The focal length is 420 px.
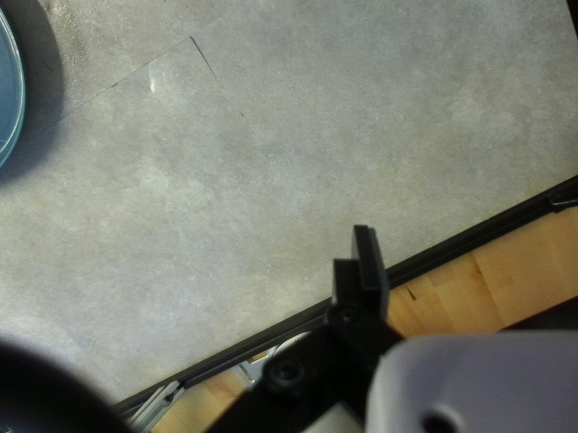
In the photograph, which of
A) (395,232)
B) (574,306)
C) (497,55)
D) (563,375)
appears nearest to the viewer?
(563,375)

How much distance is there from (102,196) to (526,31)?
1.406 feet

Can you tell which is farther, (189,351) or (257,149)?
(189,351)

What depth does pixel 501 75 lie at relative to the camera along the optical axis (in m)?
0.39

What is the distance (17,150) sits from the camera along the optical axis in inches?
16.20

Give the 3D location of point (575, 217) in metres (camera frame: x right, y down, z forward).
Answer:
(0.308, 0.001, 0.447)

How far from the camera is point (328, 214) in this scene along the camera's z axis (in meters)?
0.44

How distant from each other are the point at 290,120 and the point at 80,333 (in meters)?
0.34

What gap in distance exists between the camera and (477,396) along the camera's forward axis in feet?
0.22

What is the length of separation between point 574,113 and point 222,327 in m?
0.43

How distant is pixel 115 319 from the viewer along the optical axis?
1.597ft

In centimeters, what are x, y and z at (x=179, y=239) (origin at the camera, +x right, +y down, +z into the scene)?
(-11.4, 2.5, 44.9)

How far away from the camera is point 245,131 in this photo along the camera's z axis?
1.330 feet

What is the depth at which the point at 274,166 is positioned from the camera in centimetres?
41.9

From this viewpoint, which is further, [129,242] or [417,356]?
[129,242]

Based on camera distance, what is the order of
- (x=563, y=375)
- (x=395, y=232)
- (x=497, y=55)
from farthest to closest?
(x=395, y=232) → (x=497, y=55) → (x=563, y=375)

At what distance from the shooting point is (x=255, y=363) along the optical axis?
1.653ft

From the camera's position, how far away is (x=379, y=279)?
113mm

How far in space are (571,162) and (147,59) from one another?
42.2 centimetres

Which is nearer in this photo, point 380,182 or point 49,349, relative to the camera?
point 380,182

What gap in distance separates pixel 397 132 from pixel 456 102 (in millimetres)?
61

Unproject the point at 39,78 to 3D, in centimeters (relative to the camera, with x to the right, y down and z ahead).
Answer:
(-22.3, -12.4, 38.6)

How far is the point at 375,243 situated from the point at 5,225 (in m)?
0.44
